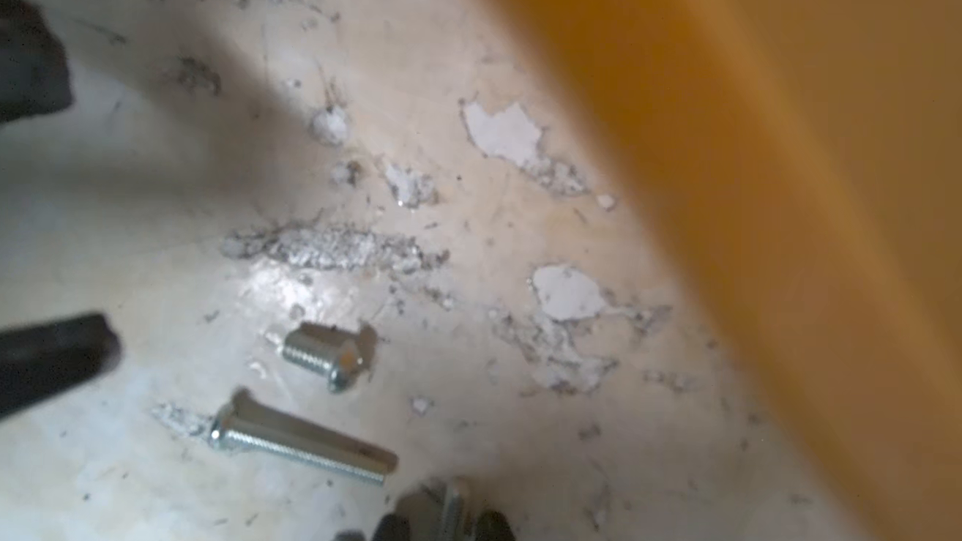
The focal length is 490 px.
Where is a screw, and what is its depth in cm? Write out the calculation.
Pixel: (252, 425)
Opposite edges: (216, 415), (396, 456)
Size in the image = √((396 - 216)² + (456 - 415)²) = 185 px
Actual size ≈ 3.4 cm
Depth = focal length · actual size / size in the image = 490 · 3.4 / 185 = 9.0 cm
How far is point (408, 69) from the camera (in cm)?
8.0
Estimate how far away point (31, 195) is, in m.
0.086
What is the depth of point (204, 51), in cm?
8.1
